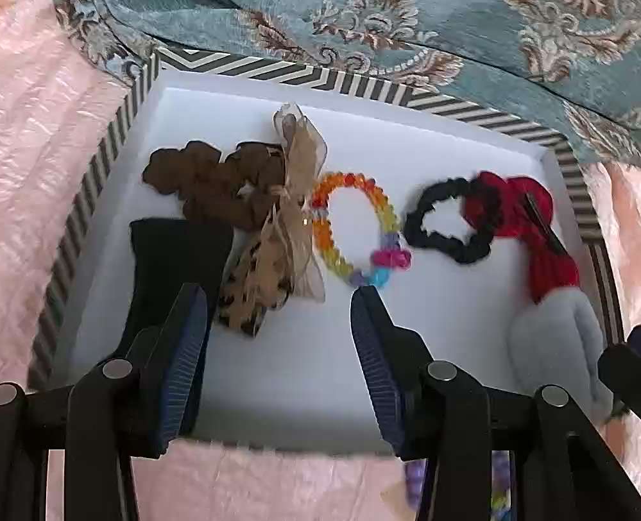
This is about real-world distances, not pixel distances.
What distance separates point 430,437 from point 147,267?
0.465 ft

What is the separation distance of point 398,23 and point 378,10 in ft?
0.064

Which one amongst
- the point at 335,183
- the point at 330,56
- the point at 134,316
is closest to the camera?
the point at 134,316

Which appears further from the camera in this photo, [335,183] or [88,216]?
[335,183]

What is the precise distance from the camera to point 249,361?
190mm

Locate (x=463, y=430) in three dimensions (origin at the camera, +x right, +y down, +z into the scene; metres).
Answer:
(0.027, 0.032, 0.066)

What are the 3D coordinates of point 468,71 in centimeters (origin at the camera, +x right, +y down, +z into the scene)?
(13.3, -15.8, 29.9)

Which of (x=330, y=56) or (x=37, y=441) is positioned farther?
(x=330, y=56)

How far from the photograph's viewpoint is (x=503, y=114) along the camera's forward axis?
0.868 feet

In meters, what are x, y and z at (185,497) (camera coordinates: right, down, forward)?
(-0.059, 0.115, 0.155)

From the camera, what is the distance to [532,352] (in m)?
0.202

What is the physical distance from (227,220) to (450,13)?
0.833 ft

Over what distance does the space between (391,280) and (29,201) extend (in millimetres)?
215

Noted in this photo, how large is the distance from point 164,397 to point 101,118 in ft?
0.742

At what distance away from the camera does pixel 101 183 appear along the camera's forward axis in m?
0.187

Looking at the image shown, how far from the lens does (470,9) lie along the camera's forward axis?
268mm

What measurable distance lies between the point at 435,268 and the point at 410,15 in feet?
0.675

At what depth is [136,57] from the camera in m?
0.252

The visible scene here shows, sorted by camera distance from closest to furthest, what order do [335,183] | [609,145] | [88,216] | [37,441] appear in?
[37,441] < [88,216] < [335,183] < [609,145]

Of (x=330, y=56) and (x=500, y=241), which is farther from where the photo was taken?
(x=330, y=56)

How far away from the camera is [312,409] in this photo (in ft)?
0.613

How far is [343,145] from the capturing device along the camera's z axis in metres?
0.260

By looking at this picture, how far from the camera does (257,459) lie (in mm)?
172
